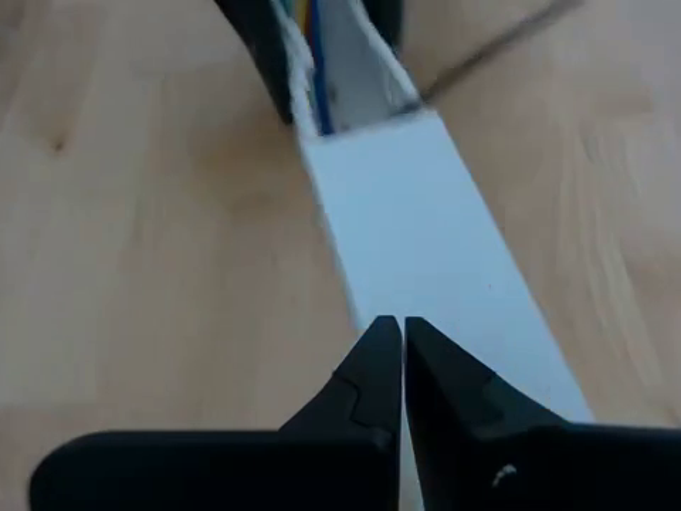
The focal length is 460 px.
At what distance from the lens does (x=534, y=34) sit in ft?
0.829

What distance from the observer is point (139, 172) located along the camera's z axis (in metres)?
0.234

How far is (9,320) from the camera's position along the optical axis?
202mm

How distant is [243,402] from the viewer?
17.7 cm

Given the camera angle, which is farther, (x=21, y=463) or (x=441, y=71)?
(x=441, y=71)

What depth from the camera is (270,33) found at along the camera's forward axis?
20.3 centimetres

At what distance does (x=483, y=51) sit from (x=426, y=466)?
233 millimetres

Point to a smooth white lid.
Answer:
(432, 213)

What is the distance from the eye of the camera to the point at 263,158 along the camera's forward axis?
231 millimetres

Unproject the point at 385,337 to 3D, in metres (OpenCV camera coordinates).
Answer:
(0.009, 0.016, 0.092)

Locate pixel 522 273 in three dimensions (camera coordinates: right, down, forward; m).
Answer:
(0.074, 0.007, 0.188)

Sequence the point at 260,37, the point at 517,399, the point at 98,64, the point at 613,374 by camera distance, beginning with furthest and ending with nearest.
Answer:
the point at 98,64
the point at 260,37
the point at 613,374
the point at 517,399

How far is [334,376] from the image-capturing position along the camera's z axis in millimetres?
76

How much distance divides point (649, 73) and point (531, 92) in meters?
0.062

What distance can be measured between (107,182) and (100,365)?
0.306ft

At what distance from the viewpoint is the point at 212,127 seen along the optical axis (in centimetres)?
24.3

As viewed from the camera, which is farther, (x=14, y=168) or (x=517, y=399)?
(x=14, y=168)

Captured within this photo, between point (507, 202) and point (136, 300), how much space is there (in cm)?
16.7
